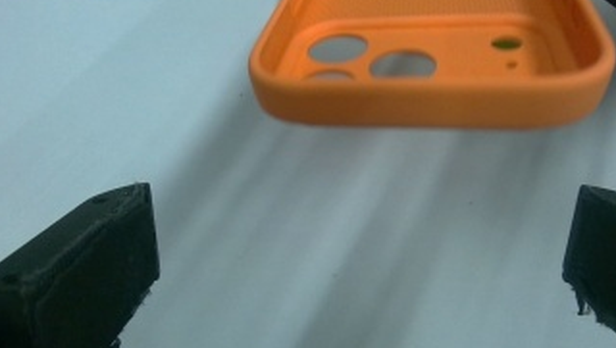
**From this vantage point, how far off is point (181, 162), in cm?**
20.3 cm or so.

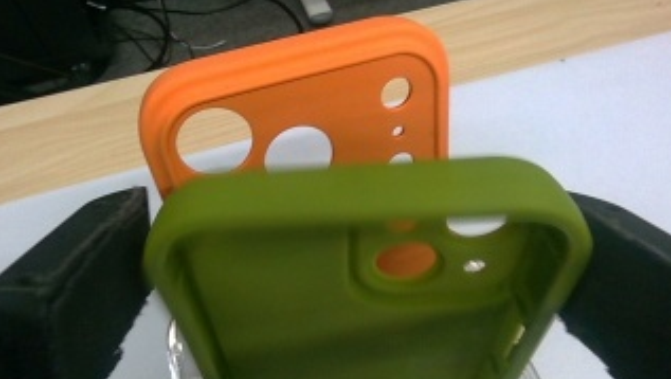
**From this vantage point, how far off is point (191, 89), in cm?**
8.9 cm or so.

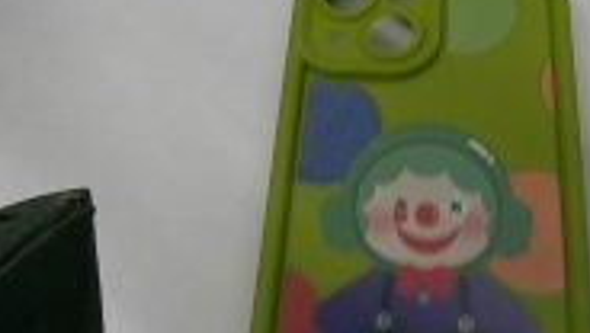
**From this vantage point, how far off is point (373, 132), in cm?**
17.5 cm or so.

